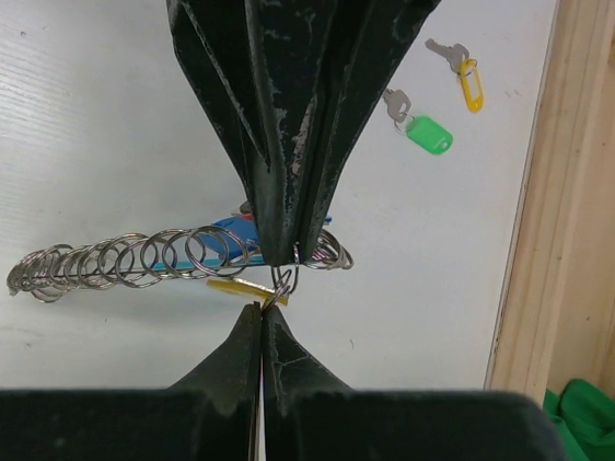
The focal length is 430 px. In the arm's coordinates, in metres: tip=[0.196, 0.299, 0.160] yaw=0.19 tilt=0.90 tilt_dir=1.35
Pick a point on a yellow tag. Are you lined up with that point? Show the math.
Yellow tag: pixel (473, 93)
Where the gripper would land if it went straight down: (159, 272)
Offset right in the image ~ 0.293 m
Offset up in the image ~ 0.156 m
Image right, in the arm's axes = (cos(yaw), sin(yaw)) = (cos(0.19), sin(0.19)) = (0.982, 0.189)
Image up, in the arm's axes = (-sin(yaw), cos(yaw)) = (-0.189, 0.982)
Move = offset right * image right + offset up * image up = 0.293 * (0.982, 0.189) + 0.156 * (-0.189, 0.982) = (0.258, 0.209) m
New position = tip + move = (0.196, 0.299) + (0.258, 0.209) = (0.454, 0.508) m
Distance to move = sqrt(0.258**2 + 0.209**2) = 0.332 m
Lined up (within 0.02 m)? 0.332 >= 0.02, so no
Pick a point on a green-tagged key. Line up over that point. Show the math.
Green-tagged key: pixel (425, 130)
Where the gripper would land if it went straight down: (159, 272)
Offset right in the image ~ 0.223 m
Offset up in the image ~ 0.112 m
Image right, in the arm's axes = (cos(yaw), sin(yaw)) = (cos(0.19), sin(0.19)) = (0.982, 0.189)
Image up, in the arm's axes = (-sin(yaw), cos(yaw)) = (-0.189, 0.982)
Move = offset right * image right + offset up * image up = 0.223 * (0.982, 0.189) + 0.112 * (-0.189, 0.982) = (0.198, 0.152) m
New position = tip + move = (0.196, 0.299) + (0.198, 0.152) = (0.394, 0.451) m
Distance to move = sqrt(0.198**2 + 0.152**2) = 0.250 m
Already lined up (within 0.02 m)? 0.250 >= 0.02, so no
